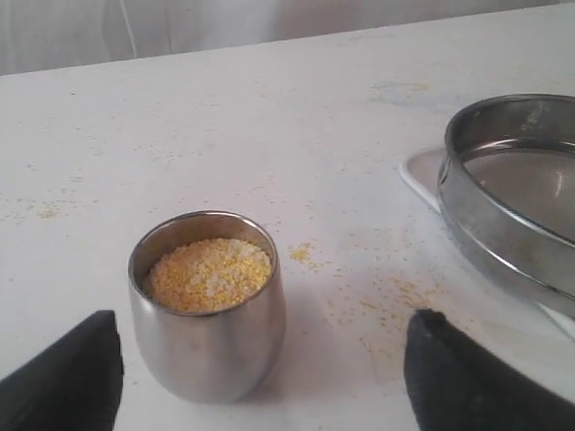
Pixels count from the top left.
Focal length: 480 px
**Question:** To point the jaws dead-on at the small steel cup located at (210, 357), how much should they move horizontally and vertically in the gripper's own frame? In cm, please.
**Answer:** Left 2 centimeters and down 5 centimeters.

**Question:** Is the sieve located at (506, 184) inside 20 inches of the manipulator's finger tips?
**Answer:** Yep.

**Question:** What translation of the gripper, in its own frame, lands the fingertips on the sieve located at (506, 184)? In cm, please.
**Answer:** Right 19 centimeters, down 4 centimeters and forward 26 centimeters.

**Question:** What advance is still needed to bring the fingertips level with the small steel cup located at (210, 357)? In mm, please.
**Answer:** About 68 millimeters.

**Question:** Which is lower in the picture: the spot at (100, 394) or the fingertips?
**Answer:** The spot at (100, 394).

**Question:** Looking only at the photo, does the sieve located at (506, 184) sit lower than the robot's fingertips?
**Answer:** Nope.

